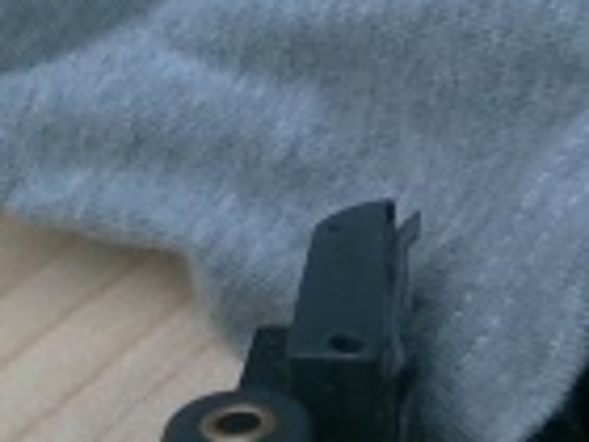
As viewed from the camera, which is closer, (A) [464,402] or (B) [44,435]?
(A) [464,402]

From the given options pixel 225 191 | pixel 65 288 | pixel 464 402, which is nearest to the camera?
pixel 464 402

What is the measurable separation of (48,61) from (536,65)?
5.9 centimetres

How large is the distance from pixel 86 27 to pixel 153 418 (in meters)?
0.05

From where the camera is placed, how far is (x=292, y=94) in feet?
0.34

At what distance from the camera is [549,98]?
0.09m

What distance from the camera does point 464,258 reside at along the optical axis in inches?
3.54

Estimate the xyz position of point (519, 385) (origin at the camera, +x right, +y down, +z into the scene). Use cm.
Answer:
(2.0, 1.5, 8.1)

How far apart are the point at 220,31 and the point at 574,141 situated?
0.04m

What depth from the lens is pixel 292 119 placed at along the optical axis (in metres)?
0.10

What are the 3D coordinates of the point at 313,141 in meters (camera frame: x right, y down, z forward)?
(0.002, -0.009, 0.101)

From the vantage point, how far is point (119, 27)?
11.5cm

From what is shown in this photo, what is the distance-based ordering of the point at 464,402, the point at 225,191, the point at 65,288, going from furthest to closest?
the point at 65,288, the point at 225,191, the point at 464,402

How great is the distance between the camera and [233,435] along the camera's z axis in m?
0.07

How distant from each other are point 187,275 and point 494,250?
41 millimetres

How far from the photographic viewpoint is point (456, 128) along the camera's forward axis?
0.312 feet

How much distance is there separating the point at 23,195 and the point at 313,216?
0.126ft

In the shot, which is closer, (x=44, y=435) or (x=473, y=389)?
(x=473, y=389)

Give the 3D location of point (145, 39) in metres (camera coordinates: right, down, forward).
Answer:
(-0.018, -0.022, 0.113)

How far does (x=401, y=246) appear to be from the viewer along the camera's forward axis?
93mm

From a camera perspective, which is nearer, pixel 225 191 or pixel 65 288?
pixel 225 191

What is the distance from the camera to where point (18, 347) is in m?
0.12
